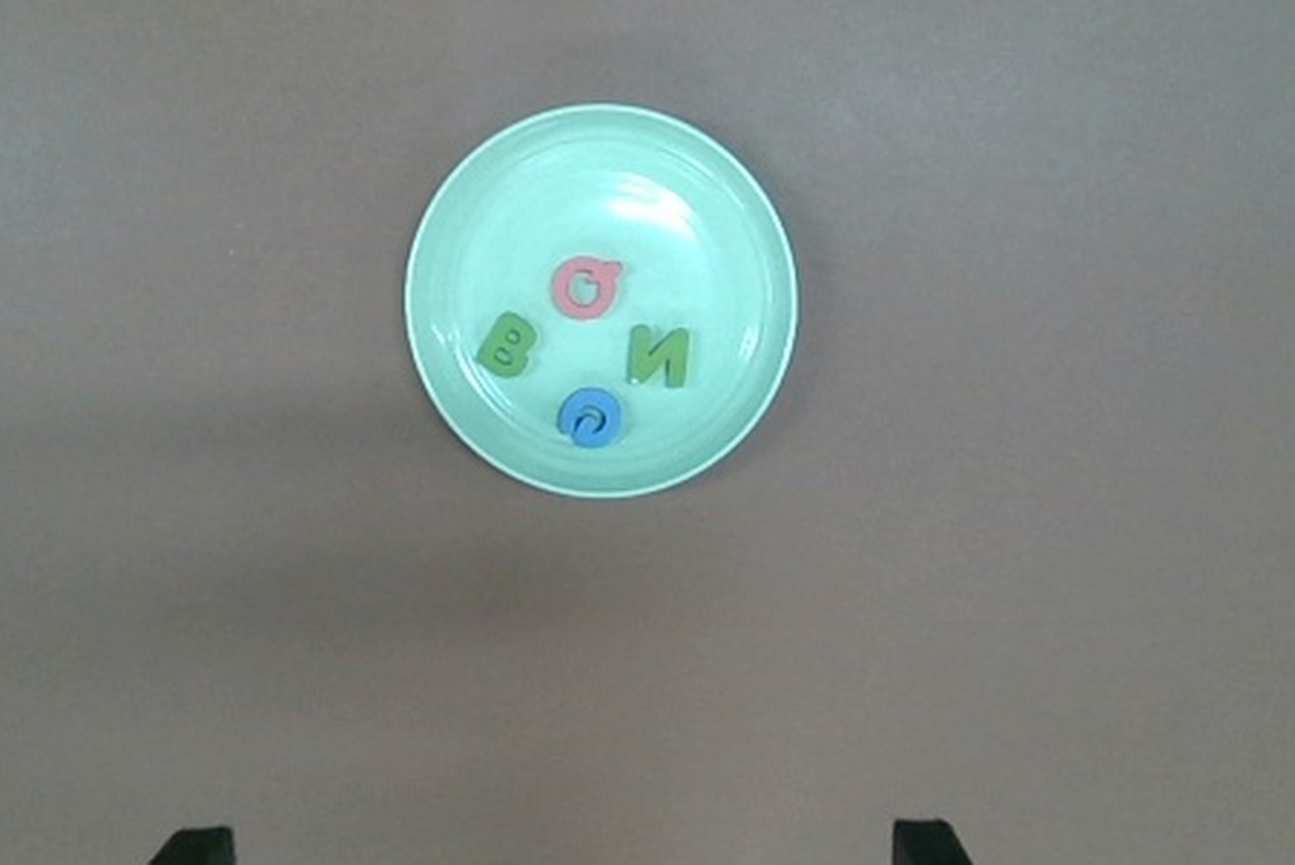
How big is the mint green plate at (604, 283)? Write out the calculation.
Real size ≈ 19.8 cm
Edges: (406, 301), (796, 301)
Size in pixels = 796 - 406 = 390 px
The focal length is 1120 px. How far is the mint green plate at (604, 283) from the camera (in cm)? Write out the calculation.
Depth = focal length × real size / size in pixels = 1120 × 19.8 / 390 = 56.9 cm
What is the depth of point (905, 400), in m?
0.590
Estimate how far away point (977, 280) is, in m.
0.578
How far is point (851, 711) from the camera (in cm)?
62.3
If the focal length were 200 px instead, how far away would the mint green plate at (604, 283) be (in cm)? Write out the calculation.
Depth = focal length × real size / size in pixels = 200 × 19.8 / 390 = 10.2 cm
